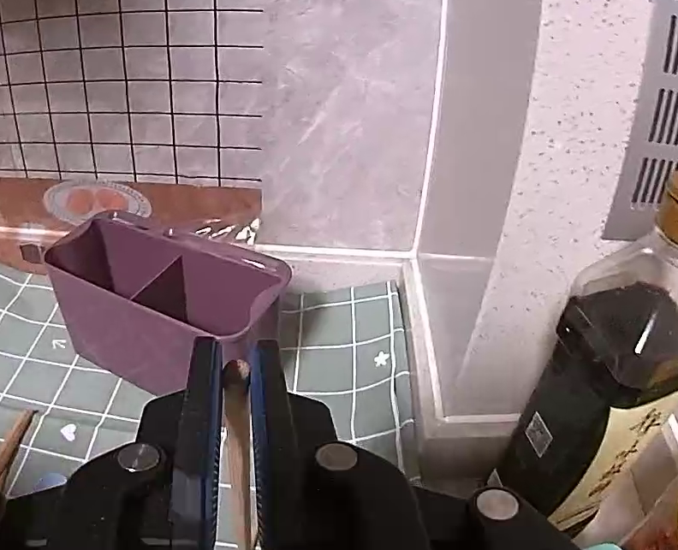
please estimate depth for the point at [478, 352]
Approximately 31.8 cm.
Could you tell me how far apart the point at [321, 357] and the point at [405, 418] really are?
Approximately 10.5 cm.
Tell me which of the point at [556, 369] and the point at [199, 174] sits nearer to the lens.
The point at [556, 369].
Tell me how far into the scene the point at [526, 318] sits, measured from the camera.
Approximately 30.2 cm.
